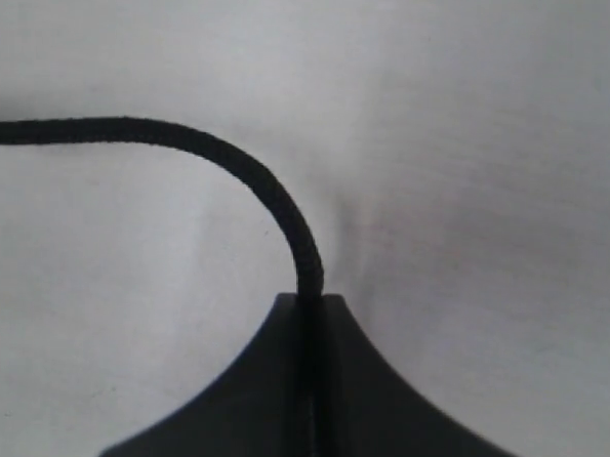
Please tell me the depth of the point at 306,137 as seen from the camera. In inches, please. Roughly is fine. Somewhere near 6 inches.
distance from camera to the point at 454,269 in inches? Roughly is fine. Approximately 6 inches.
How distant is the point at 484,388 from the point at 157,10 in inches? Roughly is fine. Close to 6 inches.
how far apart the point at 471,38 and the point at 306,137
In inches, please. Roughly is fine. Roughly 2 inches in a straight line.
Where along the depth axis is the point at 259,70, counting from the camera in inches? Roughly is fine. The camera is 6 inches from the point at 259,70.
Which has more distance from the camera: the point at 484,388 or the point at 160,139? The point at 484,388, it's more distant.
the depth at the point at 157,10 in inches? Roughly is fine. About 6 inches.
